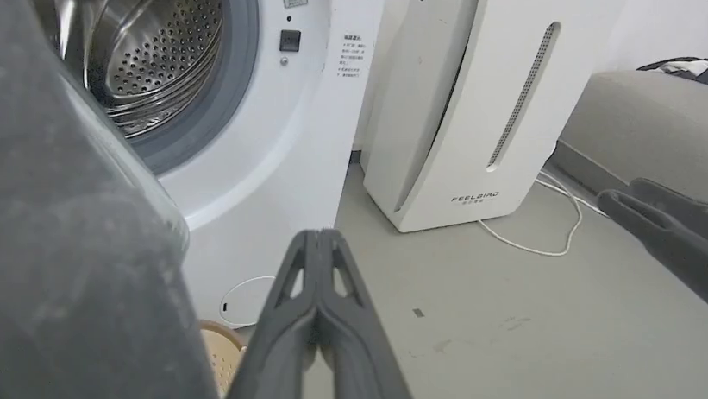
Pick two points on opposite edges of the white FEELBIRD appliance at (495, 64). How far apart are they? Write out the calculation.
Real size ~ 40.8 cm
Edge pixels: (399, 34), (582, 91)
Apparent size = sqrt((582 - 399)**2 + (91 - 34)**2) = 192 px
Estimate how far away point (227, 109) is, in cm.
46.5
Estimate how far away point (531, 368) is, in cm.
74.7
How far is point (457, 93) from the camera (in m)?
0.78
